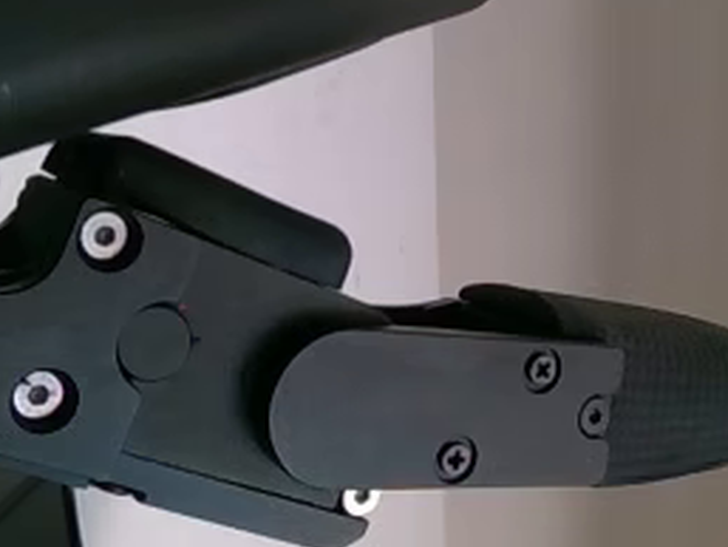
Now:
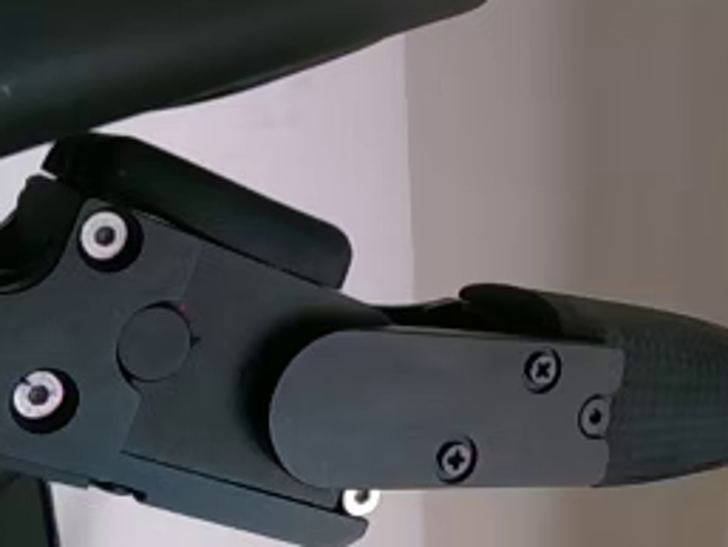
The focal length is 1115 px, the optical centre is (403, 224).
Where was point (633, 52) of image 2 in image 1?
[661, 53]
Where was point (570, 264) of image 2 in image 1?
[600, 264]
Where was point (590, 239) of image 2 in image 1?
[615, 241]
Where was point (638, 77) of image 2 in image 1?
[666, 79]
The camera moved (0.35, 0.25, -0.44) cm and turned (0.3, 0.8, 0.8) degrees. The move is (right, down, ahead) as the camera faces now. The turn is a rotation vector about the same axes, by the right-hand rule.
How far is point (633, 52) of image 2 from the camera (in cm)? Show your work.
Match in image 1: (661, 53)
Lens distortion: small
Corrected for the turn = (661, 53) rotated by (-0.3, -0.8, -0.8) degrees = (642, 56)
Disparity in x = 642 - 633 = 9 px, too small to triangulate
Estimated depth ≈ 56.7 cm
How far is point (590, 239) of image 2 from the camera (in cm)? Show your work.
Match in image 1: (615, 241)
Lens distortion: small
Corrected for the turn = (615, 241) rotated by (-0.3, -0.8, -0.8) degrees = (599, 244)
Disparity in x = 599 - 590 = 9 px, too small to triangulate
Estimated depth ≈ 60.7 cm
